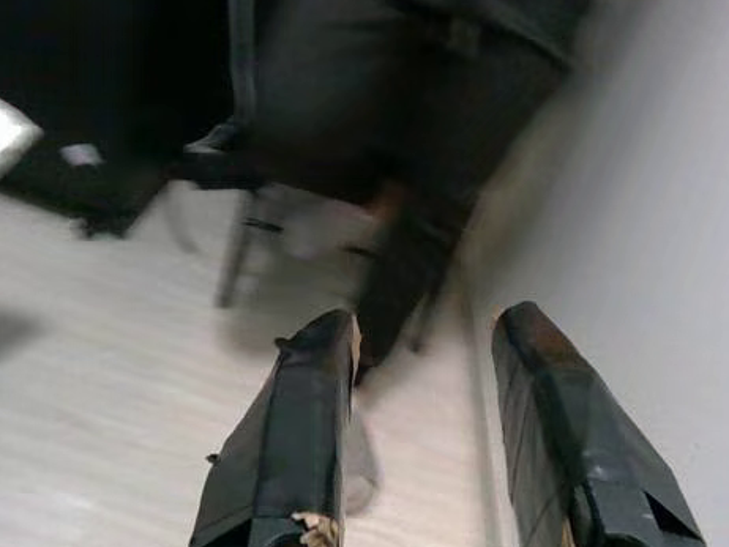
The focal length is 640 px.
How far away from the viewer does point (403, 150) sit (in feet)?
2.834

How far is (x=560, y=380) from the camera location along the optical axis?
0.260 feet

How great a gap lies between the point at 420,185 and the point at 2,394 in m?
0.658

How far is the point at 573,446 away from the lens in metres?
0.071

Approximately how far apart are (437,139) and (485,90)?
0.275 feet

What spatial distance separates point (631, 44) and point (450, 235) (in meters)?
0.401

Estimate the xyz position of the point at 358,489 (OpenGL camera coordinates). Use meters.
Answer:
(-0.007, -0.304, -0.914)

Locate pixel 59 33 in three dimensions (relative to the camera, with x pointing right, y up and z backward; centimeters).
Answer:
(-47.1, 37.1, -97.8)

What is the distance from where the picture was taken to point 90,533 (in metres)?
0.809

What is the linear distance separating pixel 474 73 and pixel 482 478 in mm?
627

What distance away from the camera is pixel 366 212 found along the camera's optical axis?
1053 mm

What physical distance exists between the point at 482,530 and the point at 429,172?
1.764ft

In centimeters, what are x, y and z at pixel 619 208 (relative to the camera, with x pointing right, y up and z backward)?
(34.0, 8.7, -85.5)

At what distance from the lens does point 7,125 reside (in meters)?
0.678

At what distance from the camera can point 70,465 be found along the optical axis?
0.863 metres

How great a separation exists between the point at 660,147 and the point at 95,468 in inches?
33.50

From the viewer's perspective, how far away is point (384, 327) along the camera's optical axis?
0.932 metres

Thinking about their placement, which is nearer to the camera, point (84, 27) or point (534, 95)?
point (534, 95)

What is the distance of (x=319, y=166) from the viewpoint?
0.793 meters
